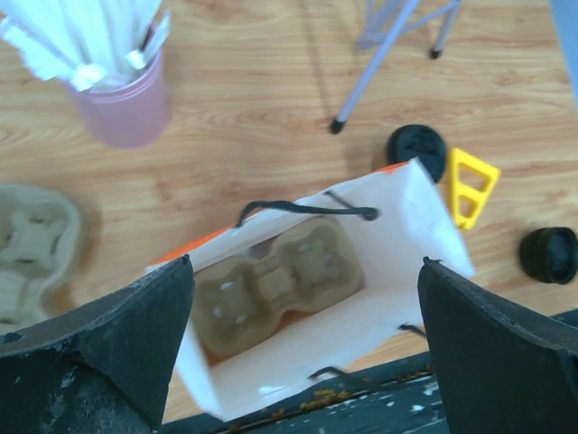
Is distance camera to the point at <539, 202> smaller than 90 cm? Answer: yep
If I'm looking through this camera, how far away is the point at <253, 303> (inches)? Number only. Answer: 18.9
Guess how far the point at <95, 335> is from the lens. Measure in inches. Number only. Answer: 3.2
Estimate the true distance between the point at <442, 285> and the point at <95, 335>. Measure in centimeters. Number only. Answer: 9.7
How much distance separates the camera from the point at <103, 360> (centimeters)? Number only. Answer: 8.5
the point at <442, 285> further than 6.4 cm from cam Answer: yep
